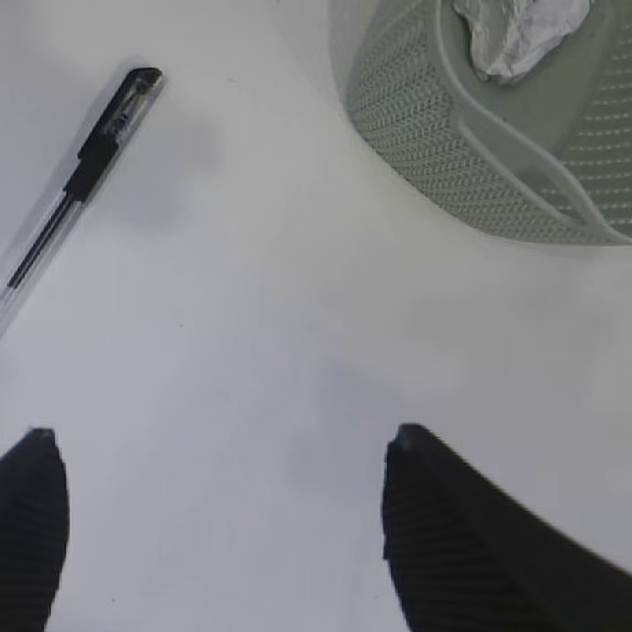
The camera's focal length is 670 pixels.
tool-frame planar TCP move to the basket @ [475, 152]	right by 4.1 inches and up by 0.7 inches
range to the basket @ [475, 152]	10.6 inches
